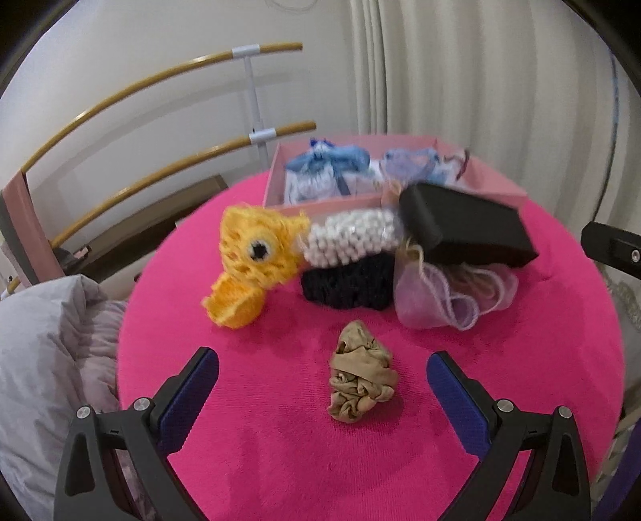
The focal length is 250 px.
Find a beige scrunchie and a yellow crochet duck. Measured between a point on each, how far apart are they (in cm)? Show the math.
Beige scrunchie: at (361, 380), depth: about 12.0 cm
Yellow crochet duck: at (259, 254), depth: about 16.8 cm
Difference across the image: about 9.3 cm
Depth difference = 16.8 - 12.0 = 4.8 cm
Distance = sqrt(difference across the image^2 + depth difference^2) = sqrt(9.3^2 + 4.8^2) = 10.5 cm
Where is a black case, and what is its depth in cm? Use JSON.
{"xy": [457, 227], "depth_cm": 15.3}
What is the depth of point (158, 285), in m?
0.227
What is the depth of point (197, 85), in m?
0.896
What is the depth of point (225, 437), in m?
0.127
